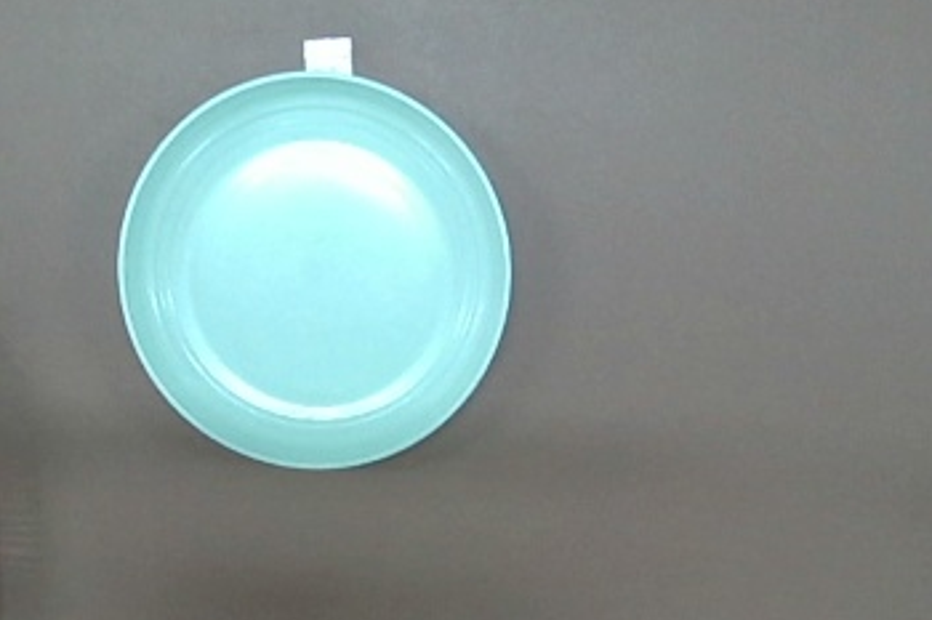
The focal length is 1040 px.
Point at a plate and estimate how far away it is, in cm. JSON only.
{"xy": [312, 230], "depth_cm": 53.4}
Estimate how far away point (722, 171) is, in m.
0.54
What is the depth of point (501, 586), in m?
0.58
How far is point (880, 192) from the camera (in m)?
0.54
